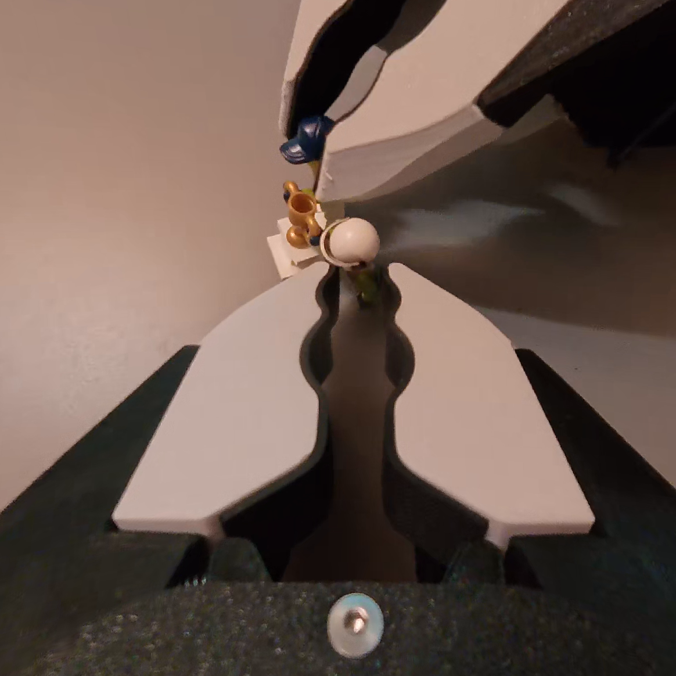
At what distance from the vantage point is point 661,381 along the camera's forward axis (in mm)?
154

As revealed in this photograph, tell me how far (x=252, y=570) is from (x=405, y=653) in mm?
20

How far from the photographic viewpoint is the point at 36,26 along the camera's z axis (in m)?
0.185

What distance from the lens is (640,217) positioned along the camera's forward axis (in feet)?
0.555

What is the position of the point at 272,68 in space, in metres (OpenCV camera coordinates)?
(-0.026, -0.111, 0.183)

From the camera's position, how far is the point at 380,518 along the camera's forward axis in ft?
0.467

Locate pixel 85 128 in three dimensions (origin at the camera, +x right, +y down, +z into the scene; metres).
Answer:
(-0.093, -0.080, 0.174)

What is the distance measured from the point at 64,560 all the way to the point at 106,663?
0.056 feet

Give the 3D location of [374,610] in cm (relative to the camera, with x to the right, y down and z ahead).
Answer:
(0.4, 2.9, 5.3)

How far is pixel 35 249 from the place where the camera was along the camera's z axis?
6.35 inches

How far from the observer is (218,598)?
5.4 cm

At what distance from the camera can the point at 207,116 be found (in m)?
0.177

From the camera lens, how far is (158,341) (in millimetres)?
154

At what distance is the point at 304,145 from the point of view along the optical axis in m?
0.127
